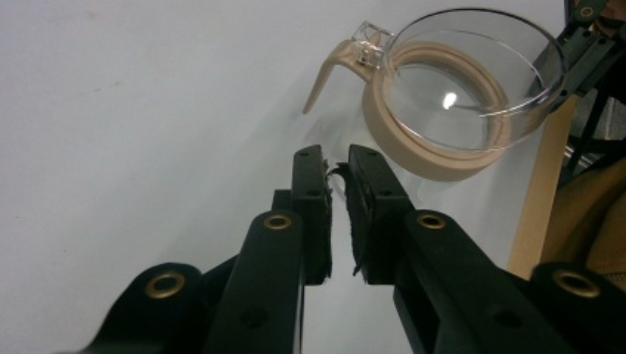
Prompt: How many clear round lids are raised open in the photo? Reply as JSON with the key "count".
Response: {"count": 1}

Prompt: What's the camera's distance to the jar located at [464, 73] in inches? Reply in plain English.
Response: The depth is 7 in.

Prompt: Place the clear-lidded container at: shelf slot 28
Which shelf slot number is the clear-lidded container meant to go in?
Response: Slot 28

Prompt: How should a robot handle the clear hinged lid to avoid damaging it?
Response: Grip it gently by the rim

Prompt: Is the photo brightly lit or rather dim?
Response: Rather dim

